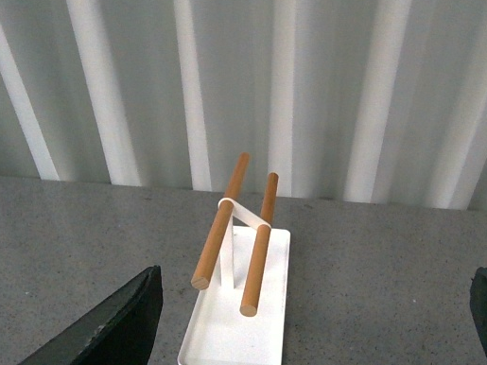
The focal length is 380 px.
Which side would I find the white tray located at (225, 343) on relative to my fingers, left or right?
The white tray located at (225, 343)? left.

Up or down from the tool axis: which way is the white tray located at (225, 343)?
Shift down.

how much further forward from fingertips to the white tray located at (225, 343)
8.1 inches along the approach axis.

